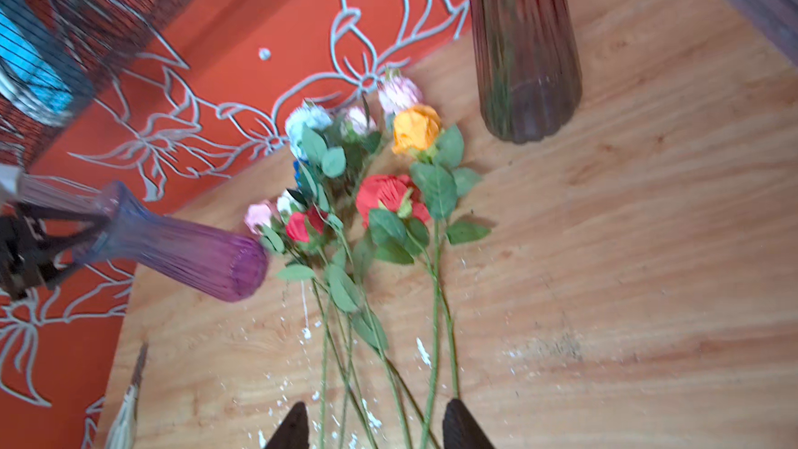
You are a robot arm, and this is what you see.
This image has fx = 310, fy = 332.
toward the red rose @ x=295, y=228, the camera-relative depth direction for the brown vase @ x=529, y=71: farther
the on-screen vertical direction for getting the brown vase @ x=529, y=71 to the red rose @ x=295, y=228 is down
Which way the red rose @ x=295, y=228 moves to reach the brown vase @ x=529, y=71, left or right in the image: right.
